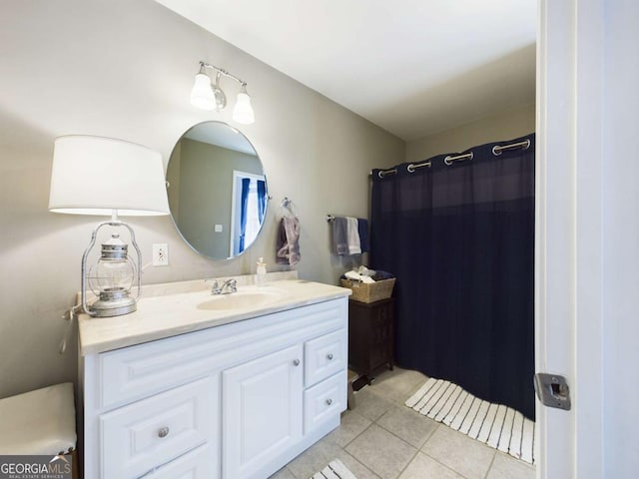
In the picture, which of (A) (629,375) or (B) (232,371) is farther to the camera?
(B) (232,371)

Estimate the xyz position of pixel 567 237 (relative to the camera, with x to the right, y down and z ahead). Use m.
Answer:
(0.38, 0.00, 0.39)

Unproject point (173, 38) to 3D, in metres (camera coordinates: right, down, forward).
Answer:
(-0.80, -1.09, 1.37)

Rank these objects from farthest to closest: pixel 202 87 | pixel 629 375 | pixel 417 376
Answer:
pixel 417 376, pixel 202 87, pixel 629 375

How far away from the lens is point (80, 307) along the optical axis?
3.42ft

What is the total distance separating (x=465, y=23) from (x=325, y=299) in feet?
5.68

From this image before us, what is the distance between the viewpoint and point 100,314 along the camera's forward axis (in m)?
0.95

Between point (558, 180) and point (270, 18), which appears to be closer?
point (558, 180)

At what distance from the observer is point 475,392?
6.10ft

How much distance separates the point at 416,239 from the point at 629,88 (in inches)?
76.0

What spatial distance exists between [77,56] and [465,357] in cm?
290

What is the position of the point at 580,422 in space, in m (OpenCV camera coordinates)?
(0.38, 0.27, 0.37)

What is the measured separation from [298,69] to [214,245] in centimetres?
137

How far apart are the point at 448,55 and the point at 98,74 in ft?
6.51

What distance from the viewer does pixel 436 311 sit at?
6.86 feet

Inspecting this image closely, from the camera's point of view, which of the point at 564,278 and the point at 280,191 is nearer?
the point at 564,278

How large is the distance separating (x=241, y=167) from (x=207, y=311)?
96 centimetres

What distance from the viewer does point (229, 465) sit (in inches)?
40.1

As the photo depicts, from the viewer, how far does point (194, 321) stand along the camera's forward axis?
92 centimetres

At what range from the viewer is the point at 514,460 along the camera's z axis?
131 cm

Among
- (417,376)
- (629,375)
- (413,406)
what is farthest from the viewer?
(417,376)

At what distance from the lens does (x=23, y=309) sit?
1.01 metres

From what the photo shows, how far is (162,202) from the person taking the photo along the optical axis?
3.42ft
